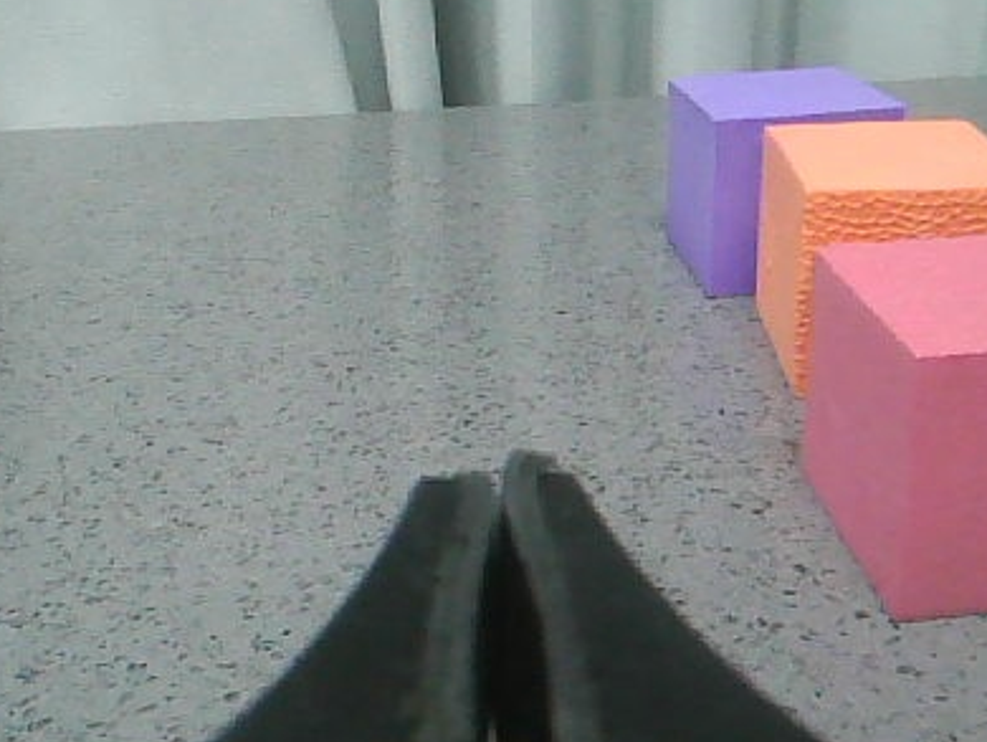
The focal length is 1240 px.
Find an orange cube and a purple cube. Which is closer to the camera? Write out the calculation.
Orange cube: at (841, 183), depth ≈ 32.0 cm
Purple cube: at (720, 110), depth ≈ 39.3 cm
Comparison: 32.0 < 39.3
Closer to the camera: orange cube
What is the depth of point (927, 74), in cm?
67.7
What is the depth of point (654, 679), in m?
0.08
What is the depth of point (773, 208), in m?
0.36
